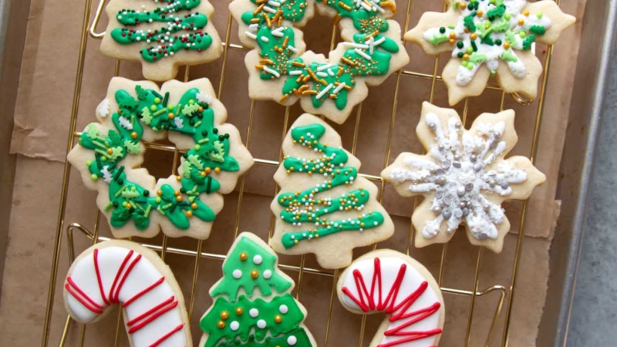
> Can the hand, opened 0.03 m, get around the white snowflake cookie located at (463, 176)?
nope
